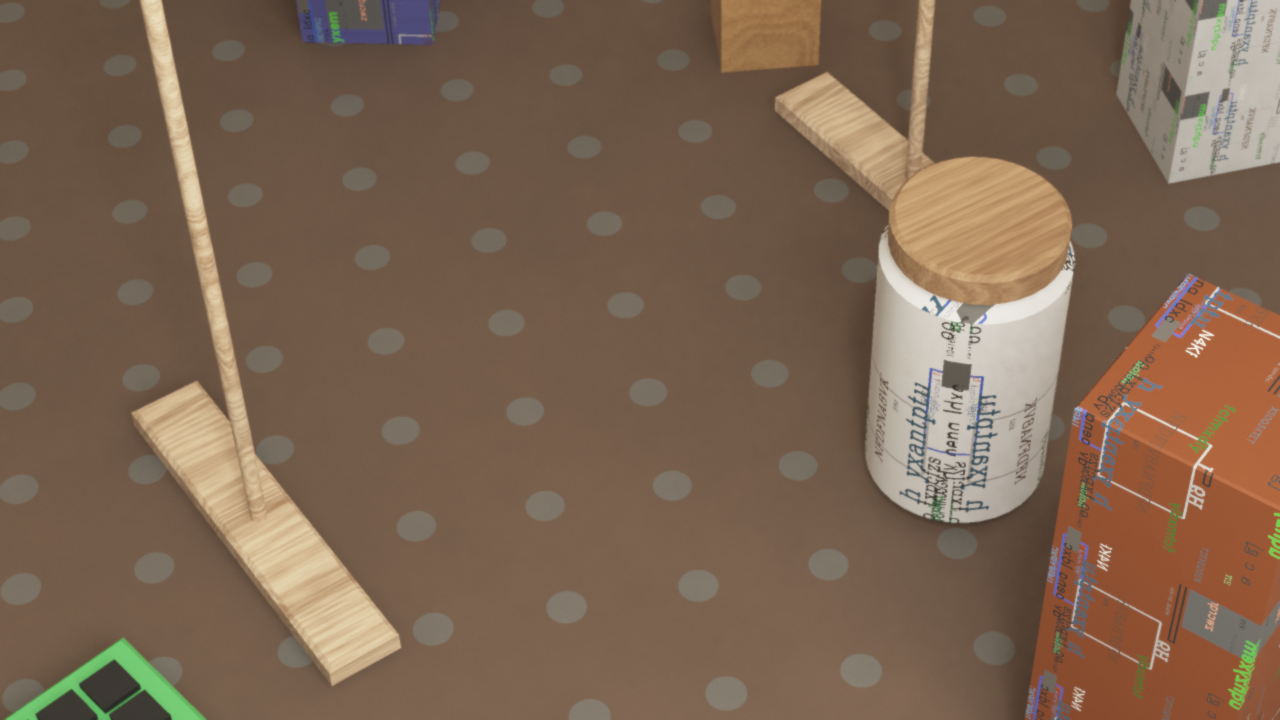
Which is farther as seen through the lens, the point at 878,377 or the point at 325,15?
the point at 325,15

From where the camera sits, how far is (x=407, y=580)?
95.4cm

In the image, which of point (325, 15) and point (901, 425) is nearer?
point (901, 425)

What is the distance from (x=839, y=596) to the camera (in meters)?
0.94

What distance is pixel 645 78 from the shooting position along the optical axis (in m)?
1.15

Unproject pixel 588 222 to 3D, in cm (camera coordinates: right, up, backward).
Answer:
(-2.3, 6.1, -108.9)

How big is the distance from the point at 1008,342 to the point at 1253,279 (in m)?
0.21

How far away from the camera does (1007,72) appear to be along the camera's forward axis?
115.2 centimetres

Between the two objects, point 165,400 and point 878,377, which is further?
point 165,400

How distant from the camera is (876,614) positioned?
93.8 cm

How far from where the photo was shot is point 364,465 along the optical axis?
99.5 cm

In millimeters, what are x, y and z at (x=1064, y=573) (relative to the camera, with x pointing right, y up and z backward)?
(136, -68, -791)

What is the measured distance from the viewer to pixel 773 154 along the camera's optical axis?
43.95 inches

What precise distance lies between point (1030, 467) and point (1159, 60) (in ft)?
0.74

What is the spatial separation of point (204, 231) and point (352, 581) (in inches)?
6.42

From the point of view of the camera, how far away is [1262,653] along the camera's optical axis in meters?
0.77

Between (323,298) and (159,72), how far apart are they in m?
0.27

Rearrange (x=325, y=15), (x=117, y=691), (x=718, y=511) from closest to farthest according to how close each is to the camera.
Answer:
1. (x=117, y=691)
2. (x=718, y=511)
3. (x=325, y=15)

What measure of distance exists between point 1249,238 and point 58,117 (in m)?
0.54

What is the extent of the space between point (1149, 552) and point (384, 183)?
1.522ft

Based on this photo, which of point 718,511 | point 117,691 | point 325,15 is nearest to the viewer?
point 117,691

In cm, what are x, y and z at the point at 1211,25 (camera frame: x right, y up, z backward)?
(23.9, 14.0, -103.3)

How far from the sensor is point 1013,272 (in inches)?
34.19
